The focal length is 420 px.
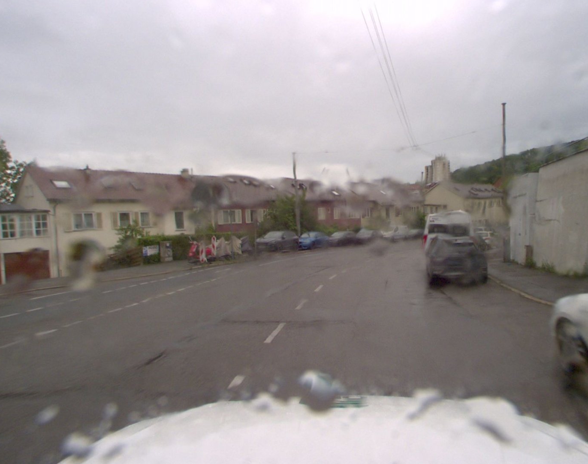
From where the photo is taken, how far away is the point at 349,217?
2202 inches

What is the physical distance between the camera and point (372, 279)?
15.4m

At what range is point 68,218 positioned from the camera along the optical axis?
33364 millimetres

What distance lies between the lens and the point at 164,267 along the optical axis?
2100 centimetres

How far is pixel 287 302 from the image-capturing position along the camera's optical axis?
10.1 metres

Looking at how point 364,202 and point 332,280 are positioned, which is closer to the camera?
point 332,280

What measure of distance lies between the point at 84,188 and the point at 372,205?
37027mm

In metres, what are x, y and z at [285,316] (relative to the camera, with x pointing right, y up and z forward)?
(-0.13, -1.64, 8.17)

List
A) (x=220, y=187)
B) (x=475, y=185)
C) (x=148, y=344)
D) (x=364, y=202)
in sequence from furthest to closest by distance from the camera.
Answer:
(x=475, y=185) → (x=364, y=202) → (x=220, y=187) → (x=148, y=344)

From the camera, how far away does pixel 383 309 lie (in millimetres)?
9014

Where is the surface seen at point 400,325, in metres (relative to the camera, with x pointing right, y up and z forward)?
(1.89, -1.62, 7.11)

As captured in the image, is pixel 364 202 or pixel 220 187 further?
pixel 364 202

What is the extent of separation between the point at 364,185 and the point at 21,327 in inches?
2320

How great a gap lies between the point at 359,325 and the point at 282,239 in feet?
74.0

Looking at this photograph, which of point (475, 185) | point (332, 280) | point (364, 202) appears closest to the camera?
point (332, 280)

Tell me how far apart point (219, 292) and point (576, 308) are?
9.34 meters

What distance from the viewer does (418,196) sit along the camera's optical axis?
66181 mm

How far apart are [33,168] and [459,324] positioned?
38.1m

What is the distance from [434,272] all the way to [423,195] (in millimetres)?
63134

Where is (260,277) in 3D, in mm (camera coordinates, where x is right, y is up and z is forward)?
(-1180, -1718, 15832)

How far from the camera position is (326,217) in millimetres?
53076

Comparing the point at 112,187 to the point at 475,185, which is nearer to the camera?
the point at 112,187

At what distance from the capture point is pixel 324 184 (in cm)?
5704
